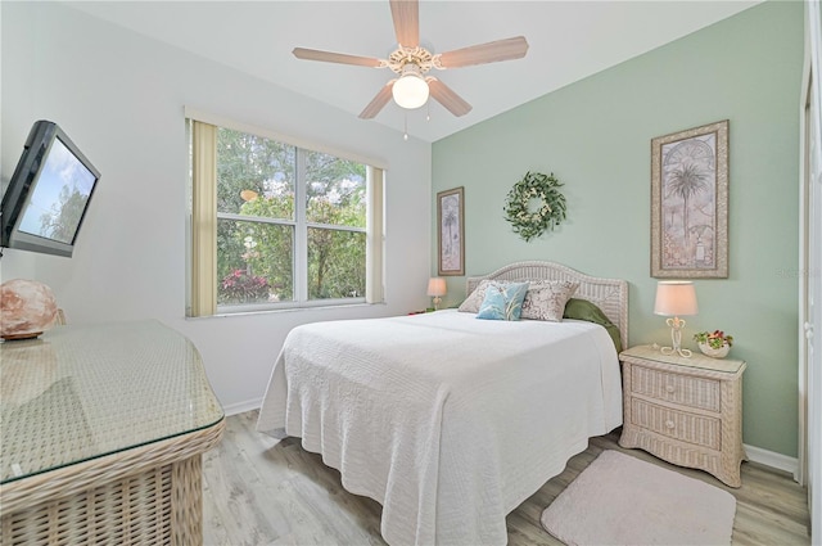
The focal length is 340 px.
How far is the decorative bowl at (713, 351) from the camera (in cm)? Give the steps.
Opposite edges: (698, 347), (730, 348)
True size ≈ 21.0 cm
Apparent size = √((730 − 698)² + (348 − 347)²) = 32 px
Depth = focal length × true size ÷ apparent size = 340 × 21.0 ÷ 32 = 223.1 cm
